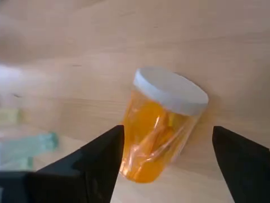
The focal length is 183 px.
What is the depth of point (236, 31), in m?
0.11
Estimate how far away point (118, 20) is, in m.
0.16
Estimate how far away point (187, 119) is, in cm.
11.4
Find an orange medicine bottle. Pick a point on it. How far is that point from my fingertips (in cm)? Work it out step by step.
Where the fingertips would meet: pixel (171, 132), depth ≈ 10.9 cm
Orange medicine bottle: pixel (162, 132), depth ≈ 11.1 cm
Forward = object depth − fingertip depth = 11.1 − 10.9 = 0.2 cm
Right of the fingertips ≈ -0.5 cm
Down from the fingertips ≈ 0.0 cm
Distance = √(forward² + right² + down²) = √(0.2² + (-0.5)² + 0.0²) = 0.5 cm
